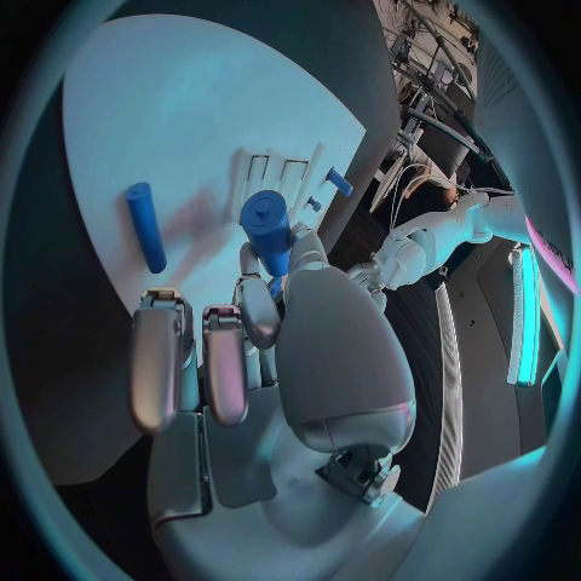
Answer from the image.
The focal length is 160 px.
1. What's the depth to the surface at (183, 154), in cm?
7.6 cm
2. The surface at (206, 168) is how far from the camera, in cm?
9.5 cm
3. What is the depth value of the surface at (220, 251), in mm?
165 mm
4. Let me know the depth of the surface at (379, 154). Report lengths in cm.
41.0 cm
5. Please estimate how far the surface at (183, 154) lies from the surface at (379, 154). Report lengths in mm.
572 mm
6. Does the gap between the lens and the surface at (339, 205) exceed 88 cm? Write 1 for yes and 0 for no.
0
